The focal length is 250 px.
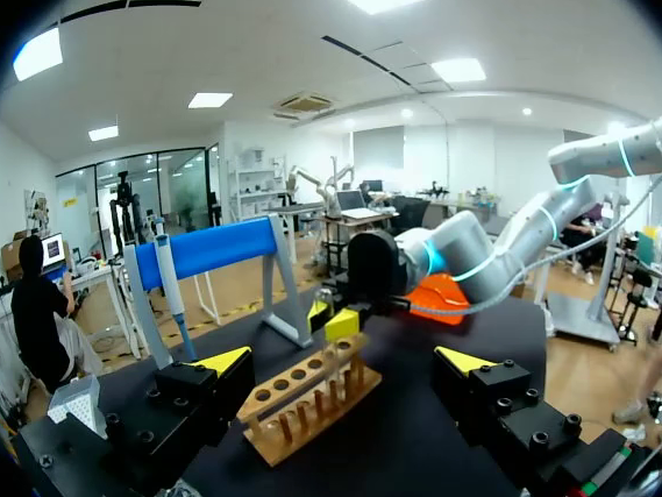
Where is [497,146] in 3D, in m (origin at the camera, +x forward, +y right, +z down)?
(3.810, 3.270, -2.104)

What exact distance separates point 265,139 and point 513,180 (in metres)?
5.127

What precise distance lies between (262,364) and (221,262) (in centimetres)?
21.4

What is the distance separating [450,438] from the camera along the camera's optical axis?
24.3cm

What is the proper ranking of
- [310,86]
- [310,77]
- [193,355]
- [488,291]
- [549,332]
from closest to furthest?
[193,355] < [488,291] < [549,332] < [310,77] < [310,86]

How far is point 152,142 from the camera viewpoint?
408.4cm

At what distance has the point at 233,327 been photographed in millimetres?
564

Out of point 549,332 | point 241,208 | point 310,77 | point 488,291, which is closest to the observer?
point 488,291

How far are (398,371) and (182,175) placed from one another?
6046 millimetres

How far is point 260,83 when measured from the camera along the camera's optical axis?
2.789m

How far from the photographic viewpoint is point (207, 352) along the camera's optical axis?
1.515 feet

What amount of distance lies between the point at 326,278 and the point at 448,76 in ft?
10.191

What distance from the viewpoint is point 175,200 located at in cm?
482.8

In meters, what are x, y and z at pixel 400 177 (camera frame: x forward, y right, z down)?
(5.602, 1.654, -1.715)

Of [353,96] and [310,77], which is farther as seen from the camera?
[353,96]

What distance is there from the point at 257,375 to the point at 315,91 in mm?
3985

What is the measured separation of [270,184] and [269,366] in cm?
490.6

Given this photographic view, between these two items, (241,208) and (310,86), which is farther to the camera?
(241,208)

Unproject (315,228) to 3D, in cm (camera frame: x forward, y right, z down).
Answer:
(531.2, -32.4, -42.5)

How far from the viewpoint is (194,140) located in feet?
15.697

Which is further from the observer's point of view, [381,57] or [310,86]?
[310,86]

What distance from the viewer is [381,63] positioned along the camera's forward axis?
2.357 meters

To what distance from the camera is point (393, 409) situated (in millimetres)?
318
